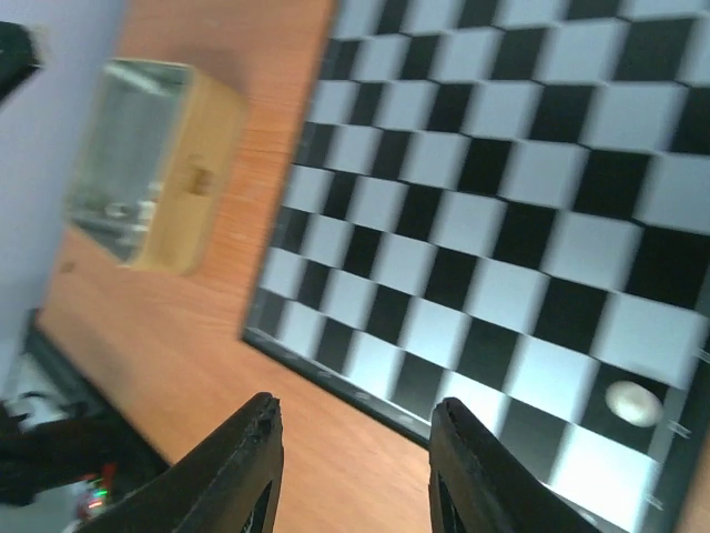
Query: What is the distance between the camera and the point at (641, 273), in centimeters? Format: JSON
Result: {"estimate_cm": 18.9}
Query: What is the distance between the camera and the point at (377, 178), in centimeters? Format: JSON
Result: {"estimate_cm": 27.9}
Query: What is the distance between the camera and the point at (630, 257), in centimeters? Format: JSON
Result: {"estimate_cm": 19.3}
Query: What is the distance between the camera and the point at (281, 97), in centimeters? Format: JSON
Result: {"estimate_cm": 36.9}
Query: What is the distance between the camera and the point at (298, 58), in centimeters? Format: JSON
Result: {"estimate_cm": 36.2}
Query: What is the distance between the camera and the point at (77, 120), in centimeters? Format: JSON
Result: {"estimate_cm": 62.5}
